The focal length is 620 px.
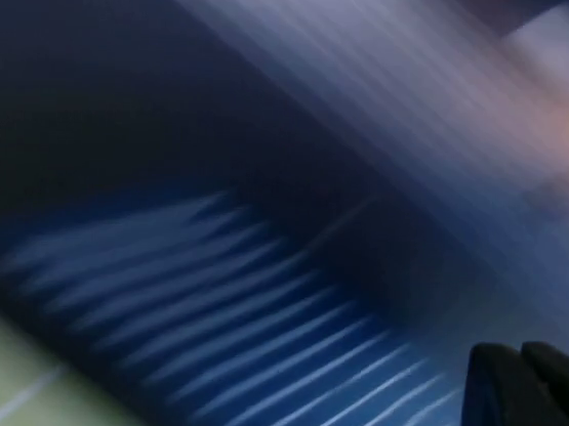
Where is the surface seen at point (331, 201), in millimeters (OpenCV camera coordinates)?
(18, -4, 230)

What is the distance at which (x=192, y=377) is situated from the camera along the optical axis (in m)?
0.219

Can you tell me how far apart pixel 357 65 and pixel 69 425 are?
16.3cm

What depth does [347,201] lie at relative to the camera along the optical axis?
0.231 m

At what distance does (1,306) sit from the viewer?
0.208 meters

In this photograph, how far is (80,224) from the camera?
0.702 feet

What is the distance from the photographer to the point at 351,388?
229 millimetres

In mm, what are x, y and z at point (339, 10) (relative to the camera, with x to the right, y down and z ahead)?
(20, -74, 231)

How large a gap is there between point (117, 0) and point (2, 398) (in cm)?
14.1

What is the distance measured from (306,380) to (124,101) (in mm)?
119

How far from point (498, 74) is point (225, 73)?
4.06 inches

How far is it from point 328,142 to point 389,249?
0.151 feet

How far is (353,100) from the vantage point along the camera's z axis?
0.759 ft

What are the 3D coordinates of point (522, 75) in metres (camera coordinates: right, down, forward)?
(0.090, -0.052, 0.240)

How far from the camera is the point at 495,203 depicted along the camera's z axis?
23.8 cm

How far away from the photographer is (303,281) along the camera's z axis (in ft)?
0.747

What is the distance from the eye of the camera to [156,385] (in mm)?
217

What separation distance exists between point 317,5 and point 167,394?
151 mm
